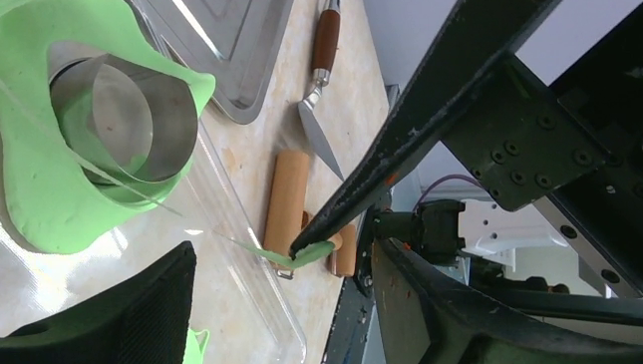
Prompt: closer one? the spot at (335, 284) / the dough located at (50, 183)
Response: The dough located at (50, 183).

Prompt: camera to the spot at (233, 128) distance pls
Roughly is fine.
Response: About 34 cm.

Prompt: Find the distance between the spot at (220, 217) and the camera. Roughly is fine.
Response: About 32 cm.

Prompt: Tell me how far it is between the spot at (218, 92) and the dough located at (50, 183). Roughly is fine.
Response: About 15 cm.

Prompt: Find the real distance, not the image one, between the spot at (233, 128) and the spot at (335, 284). Roughly is fine.
Response: About 27 cm.

Prompt: delta depth the spot at (291, 333) vs the spot at (503, 82)? Roughly is fine.
Response: About 28 cm.

